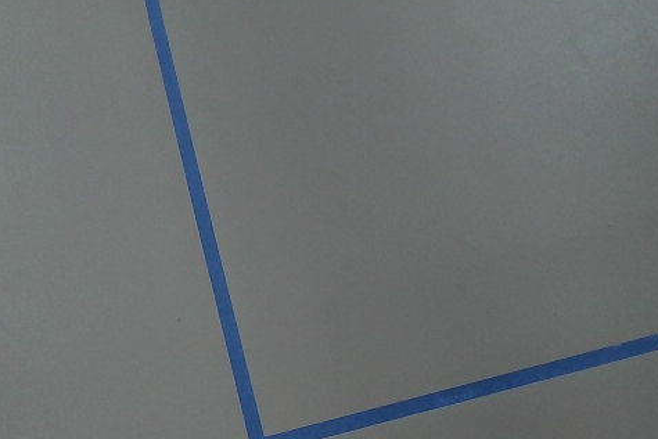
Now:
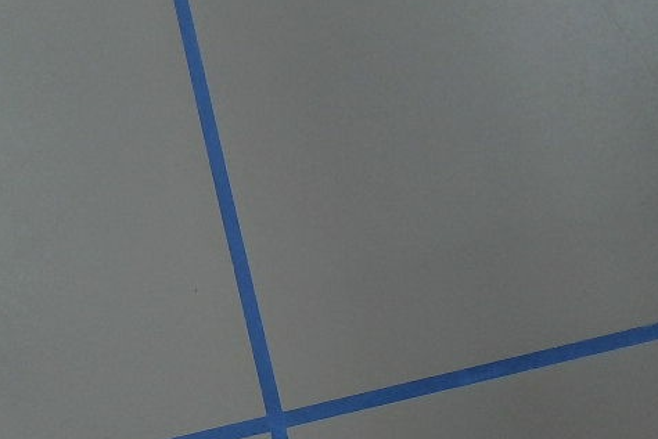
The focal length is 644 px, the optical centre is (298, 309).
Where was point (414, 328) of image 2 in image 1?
[391, 353]
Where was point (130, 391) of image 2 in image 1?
[116, 419]
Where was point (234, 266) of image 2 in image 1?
[215, 295]
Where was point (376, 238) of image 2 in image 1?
[352, 266]
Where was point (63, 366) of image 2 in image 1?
[49, 396]
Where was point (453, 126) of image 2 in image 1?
[425, 155]
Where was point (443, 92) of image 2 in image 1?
[415, 122]
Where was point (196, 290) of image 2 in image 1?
[178, 319]
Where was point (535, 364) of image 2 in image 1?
[509, 385]
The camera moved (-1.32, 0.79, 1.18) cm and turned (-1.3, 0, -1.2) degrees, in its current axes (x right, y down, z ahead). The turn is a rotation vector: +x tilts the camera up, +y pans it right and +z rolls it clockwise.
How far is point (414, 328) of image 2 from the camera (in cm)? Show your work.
In image 1: (391, 353)
Lens distortion: small
With the camera's turn undone = (391, 353) rotated by (1.3, 0, 1.2) degrees = (390, 340)
Disparity in x = 390 - 414 = -24 px
Pixels from centre = 390 - 298 = 92 px
Depth = (focal length * move right - pixels from centre * move ahead) / disparity = (644 * (-1.32) - 92 * 1.18) / (-24) = (-850.08 - 108.56) / (-24) = -958.64 / (-24) = 39.9 cm
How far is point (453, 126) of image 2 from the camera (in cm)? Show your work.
In image 1: (425, 155)
Lens distortion: small
With the camera's turn undone = (425, 155) rotated by (1.3, 0, 1.2) degrees = (429, 142)
Disparity in x = 429 - 453 = -24 px
Pixels from centre = 429 - 298 = 131 px
Depth = (focal length * move right - pixels from centre * move ahead) / disparity = (644 * (-1.32) - 131 * 1.18) / (-24) = (-850.08 - 154.58) / (-24) = -1004.66 / (-24) = 41.9 cm
